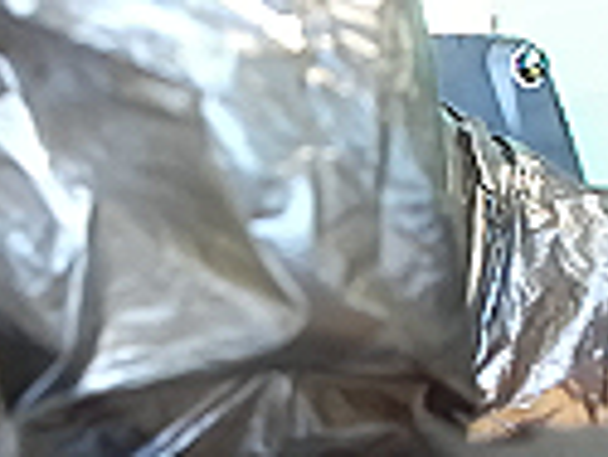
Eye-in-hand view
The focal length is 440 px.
**Question:** How far off is the spot at pixel (518,46) from whoever took this picture?
**Answer:** Looks like 59.7 cm.

**Question:** In the actual world, the spot at pixel (488,114) is how far from the spot at pixel (532,60)?
**Answer:** Looks like 13.8 cm.

**Question:** What is the depth value of the spot at pixel (590,269)?
**Answer:** Close to 13.0 cm.

**Question:** How far does the spot at pixel (576,230) lie from the point of view of this shot?
**Answer:** The depth is 13.4 cm.

